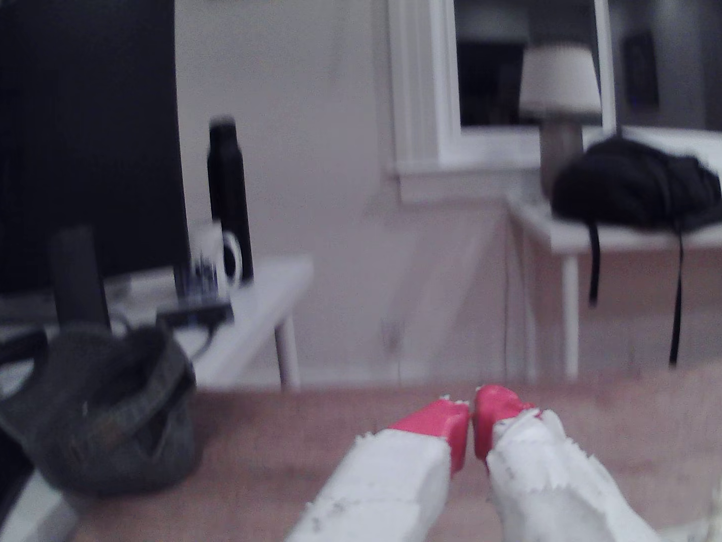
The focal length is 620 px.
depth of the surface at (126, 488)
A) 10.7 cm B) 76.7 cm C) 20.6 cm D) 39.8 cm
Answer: D
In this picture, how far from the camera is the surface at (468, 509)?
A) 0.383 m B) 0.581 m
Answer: A
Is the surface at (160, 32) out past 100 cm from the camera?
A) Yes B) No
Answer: B
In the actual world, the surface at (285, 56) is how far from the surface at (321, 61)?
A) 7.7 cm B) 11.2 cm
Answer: B
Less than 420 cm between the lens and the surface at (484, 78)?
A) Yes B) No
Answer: A
